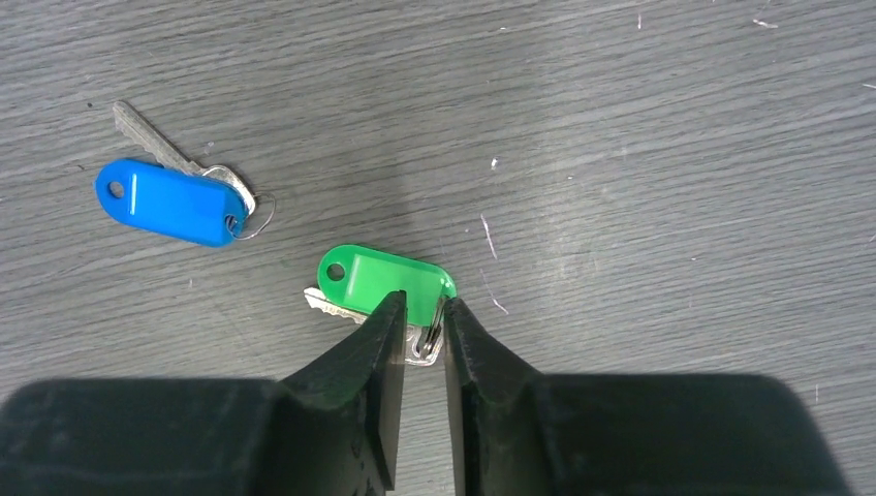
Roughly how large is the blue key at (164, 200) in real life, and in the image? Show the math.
Real size ≈ 4.8 cm
Edge pixels: (95, 184), (243, 220)
Apparent size = sqrt((243 - 95)^2 + (220 - 184)^2) = 152 px
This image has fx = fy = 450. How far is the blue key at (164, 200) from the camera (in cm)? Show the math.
Depth = focal length * real size / apparent size = 450 * 4.8 / 152 = 14.2 cm
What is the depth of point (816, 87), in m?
0.15
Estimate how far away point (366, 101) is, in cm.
14.2
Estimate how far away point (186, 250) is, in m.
0.15
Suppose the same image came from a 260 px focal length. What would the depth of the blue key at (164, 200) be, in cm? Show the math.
Depth = focal length * real size / apparent size = 260 * 4.8 / 152 = 8.2 cm
